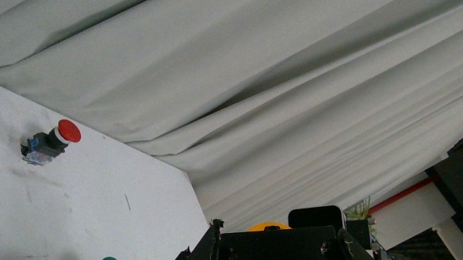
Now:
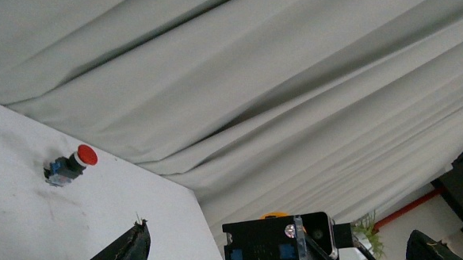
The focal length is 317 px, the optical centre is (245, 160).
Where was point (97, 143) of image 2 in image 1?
[81, 119]
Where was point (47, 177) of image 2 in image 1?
[25, 154]
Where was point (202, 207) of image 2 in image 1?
[196, 190]
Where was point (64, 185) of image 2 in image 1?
[44, 164]
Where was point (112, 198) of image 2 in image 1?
[98, 179]
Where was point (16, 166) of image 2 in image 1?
out of view
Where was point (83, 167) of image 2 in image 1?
[65, 145]
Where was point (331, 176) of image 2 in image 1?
[329, 161]
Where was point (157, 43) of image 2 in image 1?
[148, 7]
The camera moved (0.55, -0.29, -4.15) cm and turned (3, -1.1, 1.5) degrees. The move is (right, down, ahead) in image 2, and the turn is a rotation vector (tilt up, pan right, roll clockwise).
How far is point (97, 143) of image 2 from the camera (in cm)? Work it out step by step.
In image 1: (81, 119)
Lens distortion: small
Without the rotation = (81, 119) rotated by (-3, 1.1, -1.5) degrees = (89, 140)
Shift in x = 89 - 97 = -8 px, too small to triangulate
Depth ≈ 65.6 cm
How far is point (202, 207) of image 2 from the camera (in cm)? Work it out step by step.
In image 1: (196, 190)
Lens distortion: small
Without the rotation = (196, 190) rotated by (-3, 1.1, -1.5) degrees = (203, 208)
Shift in x = 203 - 202 = 1 px, too small to triangulate
Depth ≈ 107.6 cm
